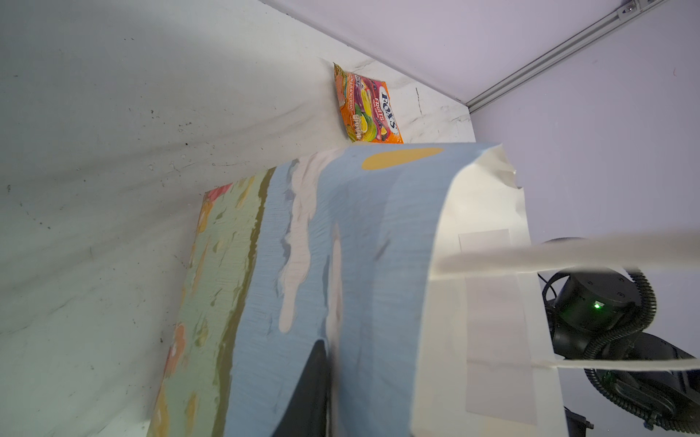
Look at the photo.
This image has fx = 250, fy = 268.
you're the gripper. is the orange packet less than 30 cm from your fingertips? Return a boolean. false
